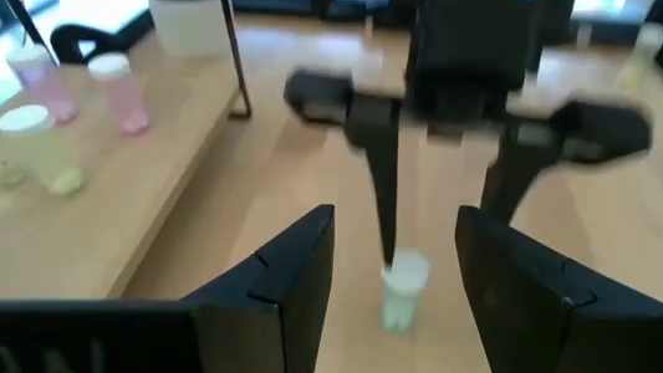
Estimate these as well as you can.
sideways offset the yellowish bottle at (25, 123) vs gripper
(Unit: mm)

216 millimeters left

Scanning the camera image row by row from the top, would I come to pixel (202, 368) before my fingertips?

No

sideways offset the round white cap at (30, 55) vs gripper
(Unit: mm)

265 millimeters left

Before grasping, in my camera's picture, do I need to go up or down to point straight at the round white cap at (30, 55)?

Up

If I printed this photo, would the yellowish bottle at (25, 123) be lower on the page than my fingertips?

No

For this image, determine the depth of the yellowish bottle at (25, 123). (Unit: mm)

242 millimeters

